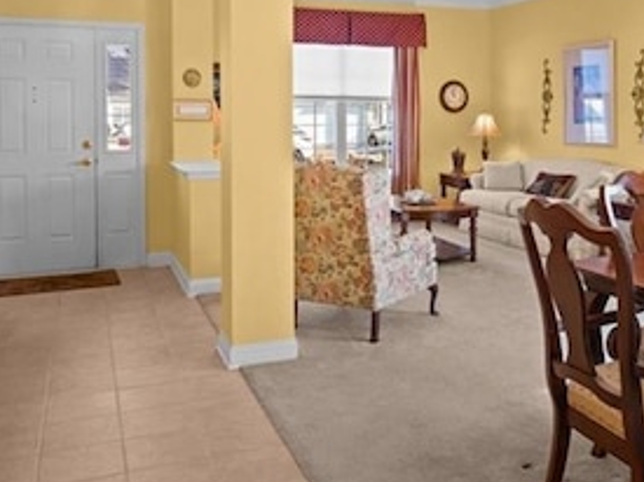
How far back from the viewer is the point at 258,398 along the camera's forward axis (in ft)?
12.2

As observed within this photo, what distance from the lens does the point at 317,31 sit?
8367mm

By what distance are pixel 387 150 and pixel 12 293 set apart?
454 centimetres

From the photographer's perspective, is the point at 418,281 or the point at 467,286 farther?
the point at 467,286

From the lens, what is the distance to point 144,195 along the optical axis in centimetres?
661

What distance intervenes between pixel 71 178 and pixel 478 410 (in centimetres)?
418

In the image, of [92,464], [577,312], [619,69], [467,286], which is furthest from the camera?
[619,69]

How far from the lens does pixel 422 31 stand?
8.75 m

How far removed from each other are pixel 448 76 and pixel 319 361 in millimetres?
5668

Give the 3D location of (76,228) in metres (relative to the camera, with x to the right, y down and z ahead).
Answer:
(-1.91, -0.12, 6.51)

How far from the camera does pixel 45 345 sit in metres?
4.65

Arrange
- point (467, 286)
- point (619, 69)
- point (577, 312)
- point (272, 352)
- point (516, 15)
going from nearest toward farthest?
point (577, 312) < point (272, 352) < point (467, 286) < point (619, 69) < point (516, 15)

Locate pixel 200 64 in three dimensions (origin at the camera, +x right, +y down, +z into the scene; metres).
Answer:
(-0.95, -1.41, 6.36)

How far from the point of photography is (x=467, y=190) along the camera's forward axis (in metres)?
8.50

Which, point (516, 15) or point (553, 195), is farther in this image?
point (516, 15)

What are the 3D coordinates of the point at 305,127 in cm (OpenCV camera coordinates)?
(-16, -127, 881)

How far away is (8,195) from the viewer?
6.31 metres

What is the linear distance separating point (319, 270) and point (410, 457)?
185 centimetres

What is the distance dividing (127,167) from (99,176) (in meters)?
0.22

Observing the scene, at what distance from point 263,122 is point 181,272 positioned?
2331 mm

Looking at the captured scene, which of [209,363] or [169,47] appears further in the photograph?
[169,47]

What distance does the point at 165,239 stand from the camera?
6683 millimetres

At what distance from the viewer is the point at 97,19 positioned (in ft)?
20.5
